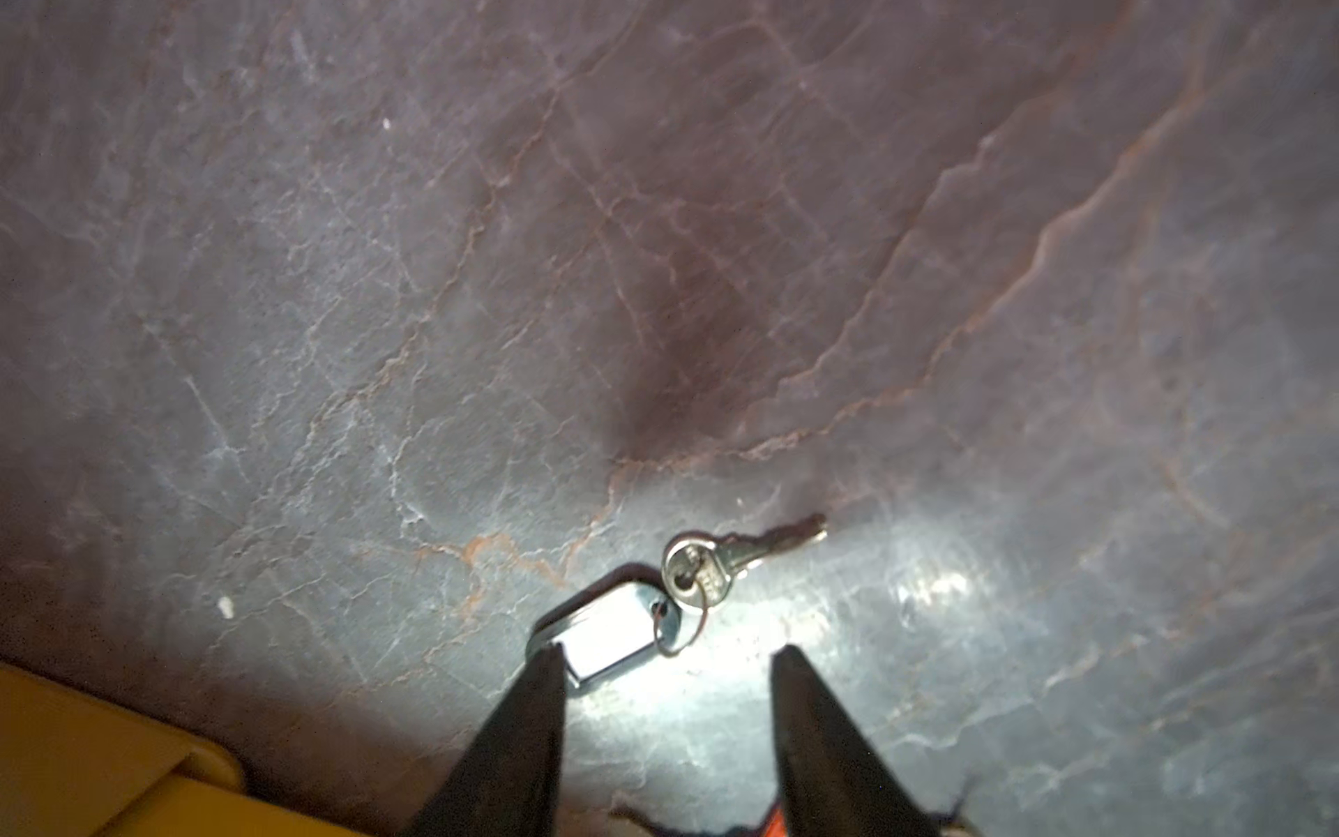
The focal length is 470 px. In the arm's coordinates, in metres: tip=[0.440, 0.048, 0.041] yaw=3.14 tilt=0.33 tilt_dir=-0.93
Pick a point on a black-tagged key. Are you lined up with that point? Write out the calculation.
Black-tagged key: pixel (681, 579)
Going straight down, the gripper lands at: (685, 598)
Offset right in the image ≈ -0.001 m
Offset up in the image ≈ 0.004 m
Image right, in the arm's axes = (cos(yaw), sin(yaw)) = (cos(3.14), sin(3.14)) = (-1.000, 0.002)
Image up, in the arm's axes = (-sin(yaw), cos(yaw)) = (-0.002, -1.000)
Move = offset right × image right + offset up × image up = -0.001 × (-1.000, 0.002) + 0.004 × (-0.002, -1.000) = (0.001, -0.004) m
Goal = tip + move = (0.440, 0.048) + (0.001, -0.004) = (0.441, 0.044) m
Distance to move = √(0.001² + (-0.004)²) = 0.004 m
Lined up (within 0.02 m)? 0.004 < 0.02, so yes
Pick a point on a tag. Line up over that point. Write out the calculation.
Tag: pixel (607, 644)
Going straight down, the gripper lands at: (685, 598)
Offset right in the image ≈ -0.021 m
Offset up in the image ≈ -0.015 m
Image right, in the arm's axes = (cos(yaw), sin(yaw)) = (cos(3.14), sin(3.14)) = (-1.000, 0.002)
Image up, in the arm's axes = (-sin(yaw), cos(yaw)) = (-0.002, -1.000)
Move = offset right × image right + offset up × image up = -0.021 × (-1.000, 0.002) + (-0.015) × (-0.002, -1.000) = (0.021, 0.015) m
Goal = tip + move = (0.440, 0.048) + (0.021, 0.015) = (0.461, 0.063) m
Distance to move = √(0.021² + 0.015²) = 0.026 m
Lined up before the move (within 0.02 m)? 0.026 ≥ 0.02, so no
